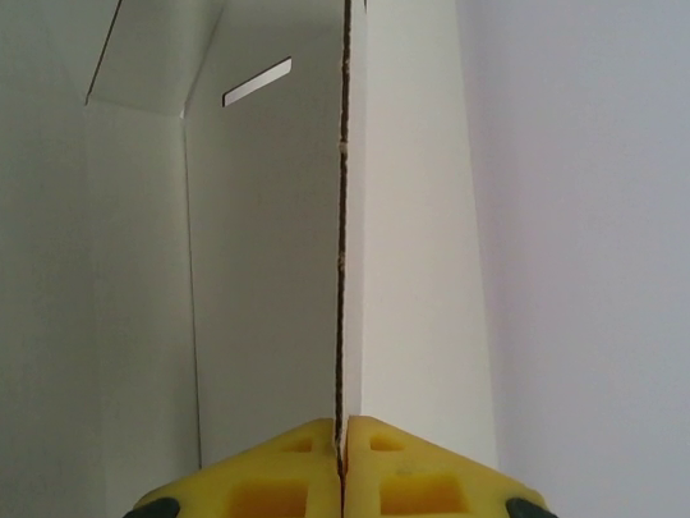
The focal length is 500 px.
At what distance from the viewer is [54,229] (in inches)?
5.69

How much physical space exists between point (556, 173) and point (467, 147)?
0.349 feet

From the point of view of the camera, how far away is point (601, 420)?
53.0 cm

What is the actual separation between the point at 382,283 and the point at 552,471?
0.396 metres

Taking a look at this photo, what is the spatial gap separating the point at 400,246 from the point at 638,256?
0.949ft

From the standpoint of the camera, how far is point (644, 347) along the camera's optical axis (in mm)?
498

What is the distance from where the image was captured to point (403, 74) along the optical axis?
0.362m

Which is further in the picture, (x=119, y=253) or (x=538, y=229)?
(x=538, y=229)

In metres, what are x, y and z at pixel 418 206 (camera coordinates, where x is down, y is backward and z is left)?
(-0.039, -0.374, -0.055)

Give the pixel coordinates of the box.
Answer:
(262,276)

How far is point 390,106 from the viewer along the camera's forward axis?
33.9cm

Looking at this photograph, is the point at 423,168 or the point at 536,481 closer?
the point at 423,168

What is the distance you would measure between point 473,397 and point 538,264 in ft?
0.562

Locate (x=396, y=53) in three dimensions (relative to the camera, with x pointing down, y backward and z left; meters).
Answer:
(-0.147, -0.355, -0.037)

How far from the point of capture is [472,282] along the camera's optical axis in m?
0.480

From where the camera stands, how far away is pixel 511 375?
0.574 meters

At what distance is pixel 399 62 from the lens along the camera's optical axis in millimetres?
356

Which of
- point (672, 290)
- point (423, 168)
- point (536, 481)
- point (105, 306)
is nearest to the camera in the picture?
point (105, 306)
